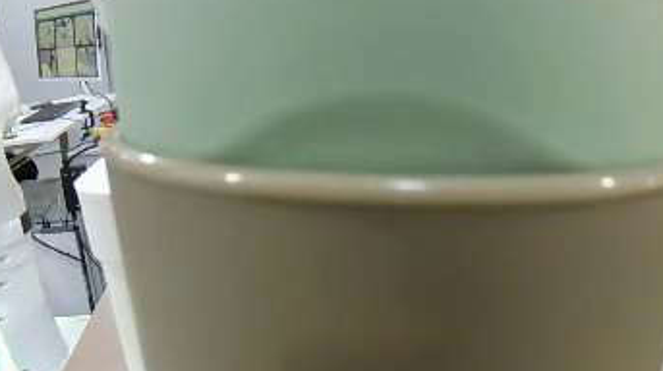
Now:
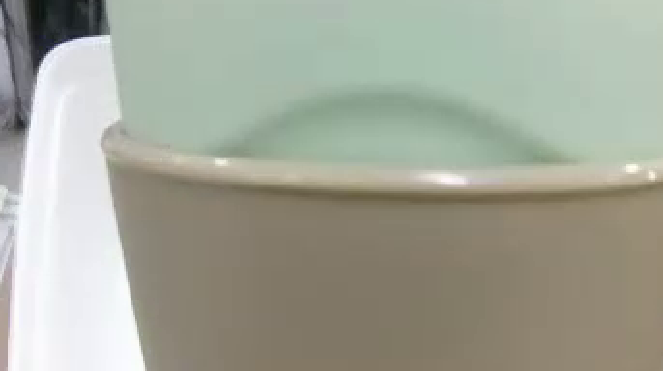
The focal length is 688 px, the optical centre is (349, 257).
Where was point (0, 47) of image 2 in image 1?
[78, 273]
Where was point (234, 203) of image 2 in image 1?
moved
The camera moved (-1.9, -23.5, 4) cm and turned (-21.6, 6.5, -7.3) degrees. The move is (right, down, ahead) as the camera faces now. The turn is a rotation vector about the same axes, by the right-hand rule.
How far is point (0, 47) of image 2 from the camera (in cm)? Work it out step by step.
Same point in image 1: (78, 273)
Lens distortion: too large to triangulate
Depth ≈ 214.0 cm
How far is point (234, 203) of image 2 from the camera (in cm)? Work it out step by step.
Same point in image 1: it moved, so can't triangulate
Depth ≈ 6.1 cm
